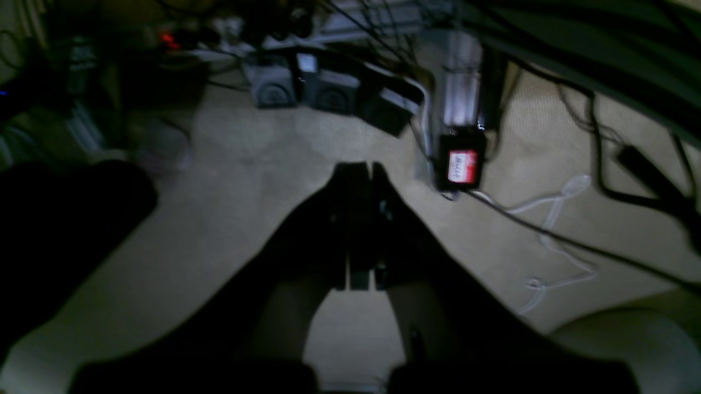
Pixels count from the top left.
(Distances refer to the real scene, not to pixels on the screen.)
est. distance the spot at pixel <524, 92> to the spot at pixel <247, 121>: 62.0 centimetres
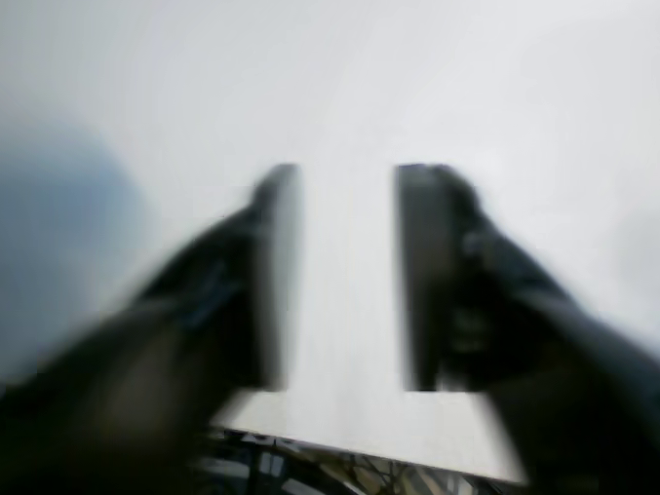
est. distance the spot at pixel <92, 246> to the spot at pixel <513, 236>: 15.6 centimetres
